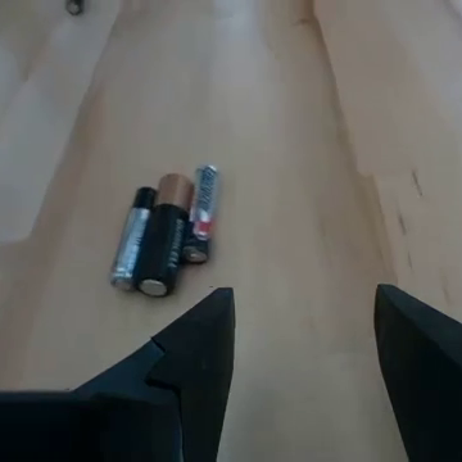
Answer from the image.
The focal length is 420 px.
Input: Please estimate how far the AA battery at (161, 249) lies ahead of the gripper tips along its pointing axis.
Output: The forward offset of the AA battery at (161, 249) from the gripper's fingertips along the gripper's axis is 1.5 inches.
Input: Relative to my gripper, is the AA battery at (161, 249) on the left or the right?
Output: Relative to the end effector, the AA battery at (161, 249) falls on the left.
